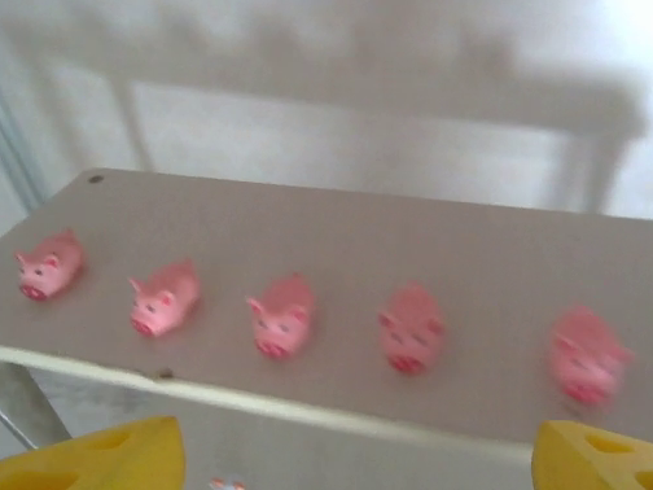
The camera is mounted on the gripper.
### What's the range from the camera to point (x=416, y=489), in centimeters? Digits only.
49.9

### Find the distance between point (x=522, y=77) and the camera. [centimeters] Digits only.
45.0

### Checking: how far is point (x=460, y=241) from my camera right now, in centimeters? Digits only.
34.9

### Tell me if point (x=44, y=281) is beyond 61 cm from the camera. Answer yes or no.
no

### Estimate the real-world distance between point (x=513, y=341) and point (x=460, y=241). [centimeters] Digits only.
9.2

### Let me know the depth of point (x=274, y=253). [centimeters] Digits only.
35.6

